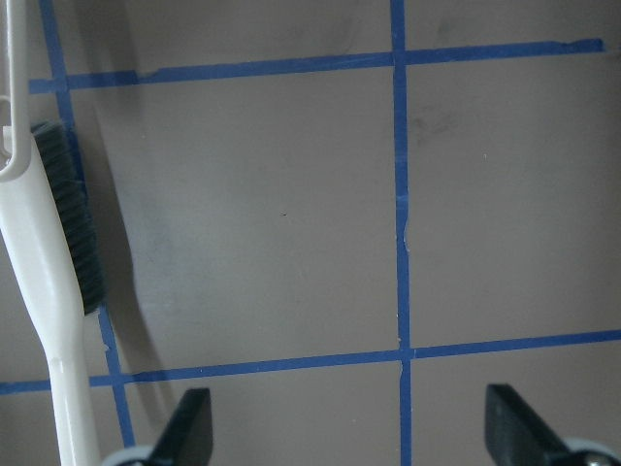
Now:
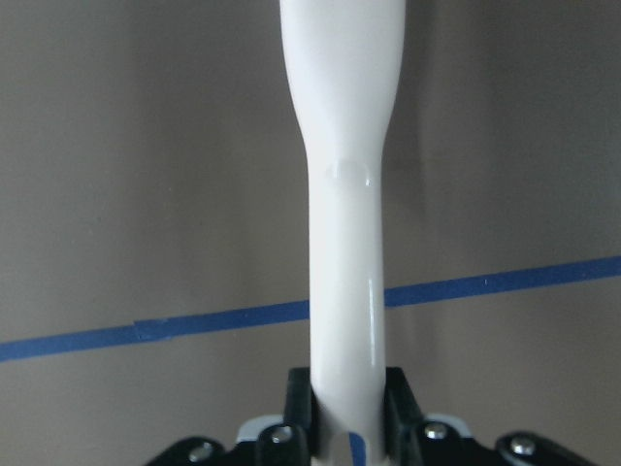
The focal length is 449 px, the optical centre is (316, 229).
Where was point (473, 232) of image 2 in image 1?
[191, 344]
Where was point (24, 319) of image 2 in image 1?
out of view
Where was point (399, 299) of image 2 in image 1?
[150, 378]
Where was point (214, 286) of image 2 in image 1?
[42, 366]
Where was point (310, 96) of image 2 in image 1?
[55, 307]
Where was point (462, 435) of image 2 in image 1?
on the gripper
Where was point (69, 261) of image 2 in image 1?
out of view
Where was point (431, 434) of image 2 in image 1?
on the gripper
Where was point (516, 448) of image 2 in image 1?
on the gripper
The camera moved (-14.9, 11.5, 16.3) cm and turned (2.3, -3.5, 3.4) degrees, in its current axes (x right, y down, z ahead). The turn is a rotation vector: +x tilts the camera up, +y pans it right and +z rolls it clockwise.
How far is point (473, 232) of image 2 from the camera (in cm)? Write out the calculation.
In image 1: (191, 344)
Lens distortion: small
Corrected for the turn = (191, 344) rotated by (-2.3, 3.5, -3.4) degrees = (226, 368)
Parallax in x = 226 − 473 = -247 px
Pixels from centre = 226 − 316 = -90 px
Depth = (focal length × move right − pixels from centre × move ahead) ÷ parallax = (449 × (-14.9) − (-90) × 16.3) ÷ (-247) = (-6690.1 − (-1467)) ÷ (-247) = -5223.1 ÷ (-247) = 21.1 cm
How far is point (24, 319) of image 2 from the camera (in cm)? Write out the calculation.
In image 1: out of view, so can't triangulate
Depth ≈ 22.1 cm
